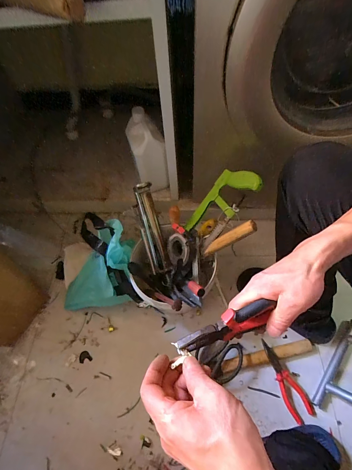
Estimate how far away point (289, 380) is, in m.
0.61
